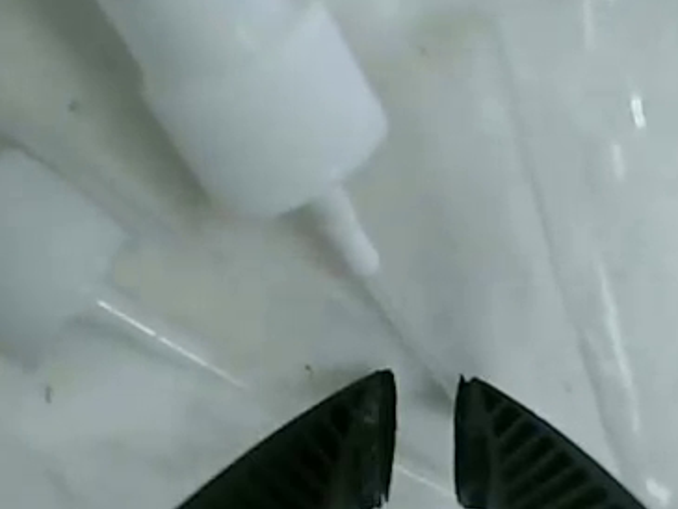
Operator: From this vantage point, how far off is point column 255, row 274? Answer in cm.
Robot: 13.2 cm
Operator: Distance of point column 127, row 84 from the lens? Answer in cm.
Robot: 12.7 cm
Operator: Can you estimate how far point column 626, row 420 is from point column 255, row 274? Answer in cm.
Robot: 6.7 cm
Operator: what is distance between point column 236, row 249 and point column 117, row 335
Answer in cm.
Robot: 2.3 cm
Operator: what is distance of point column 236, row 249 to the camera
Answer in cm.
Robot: 13.1 cm
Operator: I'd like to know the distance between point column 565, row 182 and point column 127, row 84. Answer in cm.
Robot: 6.5 cm
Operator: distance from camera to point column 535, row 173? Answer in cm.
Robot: 12.6 cm
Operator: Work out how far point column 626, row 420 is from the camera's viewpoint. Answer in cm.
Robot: 13.7 cm
